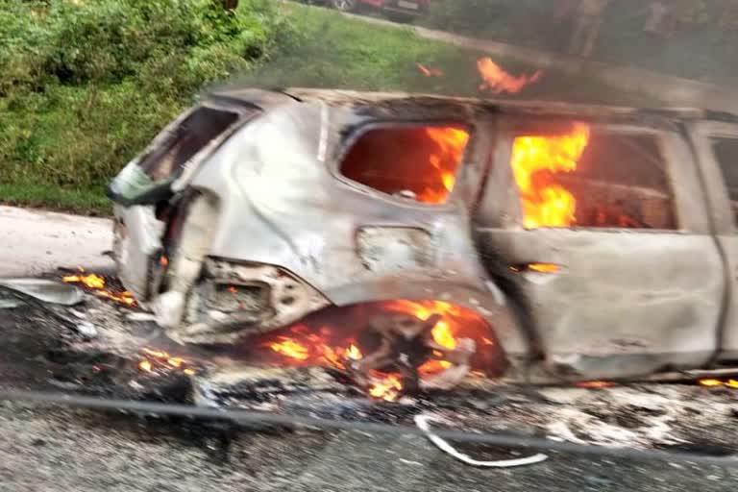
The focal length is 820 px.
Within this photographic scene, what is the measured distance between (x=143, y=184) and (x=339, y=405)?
4.70 feet

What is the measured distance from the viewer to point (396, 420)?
3480 millimetres

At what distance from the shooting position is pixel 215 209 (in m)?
3.51

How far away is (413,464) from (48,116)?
7.64 m

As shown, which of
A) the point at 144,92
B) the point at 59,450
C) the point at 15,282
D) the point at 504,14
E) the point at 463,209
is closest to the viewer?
the point at 59,450

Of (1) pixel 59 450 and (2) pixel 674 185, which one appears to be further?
(2) pixel 674 185

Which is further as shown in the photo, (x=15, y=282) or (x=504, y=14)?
(x=504, y=14)

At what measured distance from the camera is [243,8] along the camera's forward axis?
40.2 feet

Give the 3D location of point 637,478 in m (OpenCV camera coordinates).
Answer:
(1.03, 0.89, 3.13)

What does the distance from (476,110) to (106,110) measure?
6.49m

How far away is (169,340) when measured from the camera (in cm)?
404

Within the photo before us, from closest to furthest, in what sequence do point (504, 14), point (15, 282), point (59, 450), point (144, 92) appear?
point (59, 450)
point (15, 282)
point (504, 14)
point (144, 92)

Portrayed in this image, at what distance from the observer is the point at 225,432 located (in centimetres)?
329

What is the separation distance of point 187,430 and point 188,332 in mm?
461

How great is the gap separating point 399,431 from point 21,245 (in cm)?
380

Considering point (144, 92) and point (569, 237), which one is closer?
point (569, 237)

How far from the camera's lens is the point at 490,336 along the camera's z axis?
3.66m

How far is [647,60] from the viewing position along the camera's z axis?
7.16 meters

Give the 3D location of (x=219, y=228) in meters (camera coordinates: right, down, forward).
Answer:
(-0.63, -0.08, 3.46)

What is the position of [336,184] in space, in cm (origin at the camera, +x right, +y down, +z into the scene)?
(-14, -27, 356)

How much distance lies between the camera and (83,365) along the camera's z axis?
383 centimetres

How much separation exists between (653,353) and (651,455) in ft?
1.91

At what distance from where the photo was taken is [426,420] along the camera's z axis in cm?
349
